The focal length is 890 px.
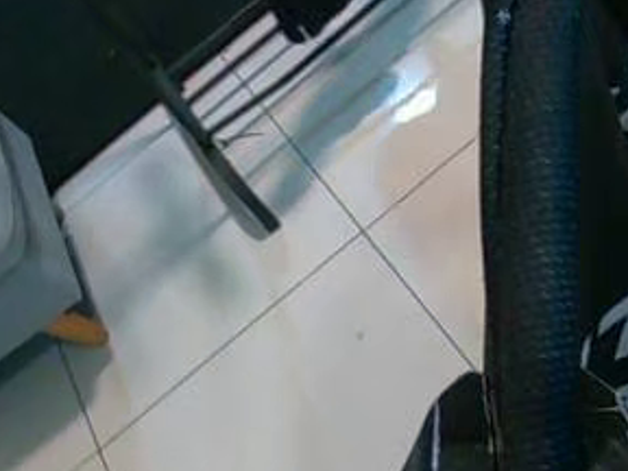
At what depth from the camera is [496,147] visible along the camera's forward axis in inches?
3.50

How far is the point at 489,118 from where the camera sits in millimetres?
91

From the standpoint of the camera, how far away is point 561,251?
8.1 centimetres

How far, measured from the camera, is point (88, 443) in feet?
4.61

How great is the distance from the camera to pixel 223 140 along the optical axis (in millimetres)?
1661

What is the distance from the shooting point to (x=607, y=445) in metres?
0.08

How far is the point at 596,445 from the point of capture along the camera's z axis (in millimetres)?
79

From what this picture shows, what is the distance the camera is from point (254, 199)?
1460 millimetres

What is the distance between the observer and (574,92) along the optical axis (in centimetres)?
8.9
